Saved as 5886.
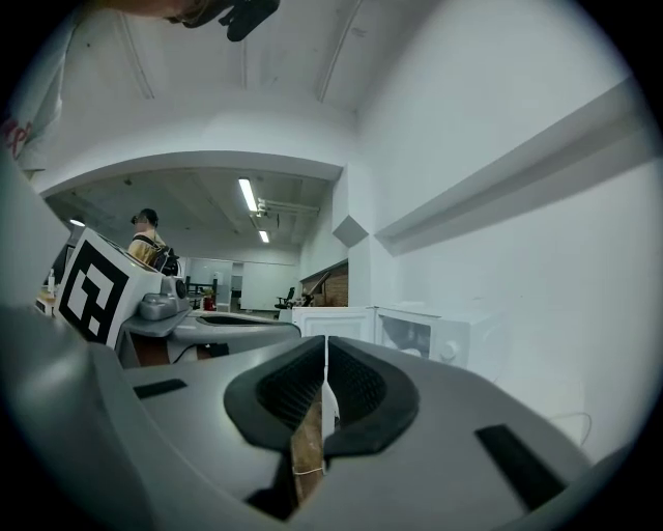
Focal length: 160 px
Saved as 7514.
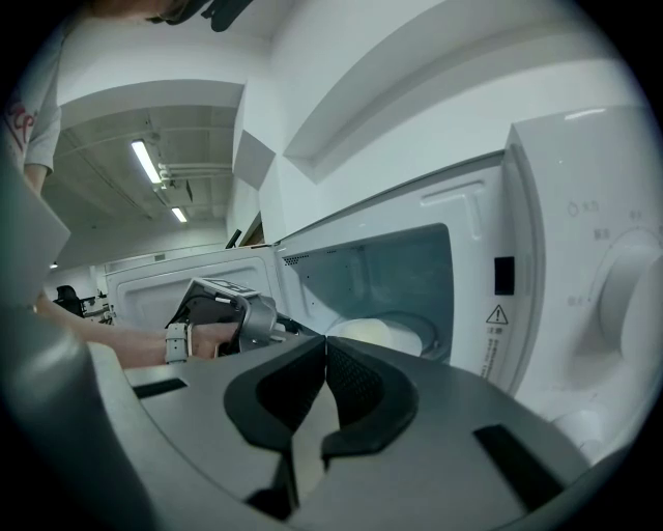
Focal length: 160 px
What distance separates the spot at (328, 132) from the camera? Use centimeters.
55.4 centimetres
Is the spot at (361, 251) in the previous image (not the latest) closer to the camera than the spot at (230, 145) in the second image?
yep
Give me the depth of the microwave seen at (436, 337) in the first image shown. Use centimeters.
33.1 centimetres
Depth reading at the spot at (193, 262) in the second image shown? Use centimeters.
22.4 centimetres
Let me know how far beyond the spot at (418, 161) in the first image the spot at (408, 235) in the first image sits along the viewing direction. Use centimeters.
29.4 centimetres
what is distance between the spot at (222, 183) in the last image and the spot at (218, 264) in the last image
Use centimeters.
413.0 centimetres
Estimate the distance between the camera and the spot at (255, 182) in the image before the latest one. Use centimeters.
268.3 centimetres
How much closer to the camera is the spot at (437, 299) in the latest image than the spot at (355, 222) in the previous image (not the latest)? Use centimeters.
79.4 centimetres
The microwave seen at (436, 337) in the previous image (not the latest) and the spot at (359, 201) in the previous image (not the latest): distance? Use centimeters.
102.7 centimetres
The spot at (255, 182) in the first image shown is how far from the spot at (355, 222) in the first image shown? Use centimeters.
259.5 centimetres
